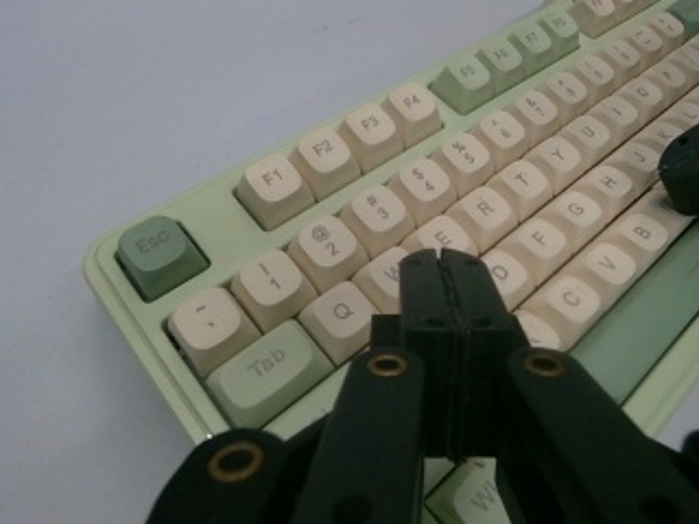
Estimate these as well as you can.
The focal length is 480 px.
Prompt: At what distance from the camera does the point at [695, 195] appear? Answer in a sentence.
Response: The point at [695, 195] appears at a camera distance of 5.4 inches.

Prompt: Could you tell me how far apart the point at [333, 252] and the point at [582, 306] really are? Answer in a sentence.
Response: The distance separating the point at [333, 252] and the point at [582, 306] is roughly 2.8 inches.

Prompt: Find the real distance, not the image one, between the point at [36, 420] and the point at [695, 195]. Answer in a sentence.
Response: distance from the point at [36, 420] to the point at [695, 195] is roughly 8.2 inches

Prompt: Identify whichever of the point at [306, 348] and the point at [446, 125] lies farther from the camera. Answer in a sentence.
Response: Depth comparison of the point at [306, 348] and the point at [446, 125]: the farther is the point at [446, 125].

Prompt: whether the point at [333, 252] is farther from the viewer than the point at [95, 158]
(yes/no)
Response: No

